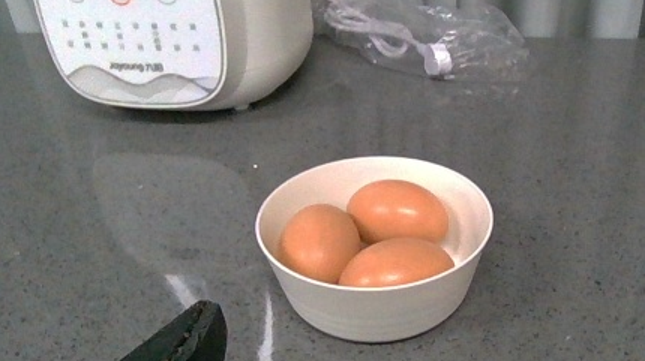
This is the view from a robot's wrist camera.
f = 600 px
[request] Is the TCP nearer the egg at 318,237 or the white bowl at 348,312?
[reply] the white bowl
